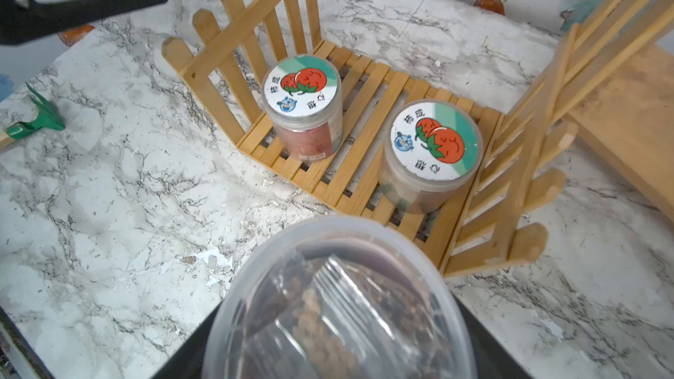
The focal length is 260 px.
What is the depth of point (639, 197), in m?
0.308
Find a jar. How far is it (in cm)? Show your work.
Position in the image: (433, 150)
Endpoints: (383, 151), (479, 163)
Apparent size = √((479 - 383)² + (163 - 151)²) = 97 px
Physical size ≈ 8.0 cm
Depth = focal length × physical size / apparent size = 260 × 8.0 / 97 = 21.4 cm
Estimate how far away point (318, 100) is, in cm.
26.1
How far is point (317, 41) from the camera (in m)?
0.412
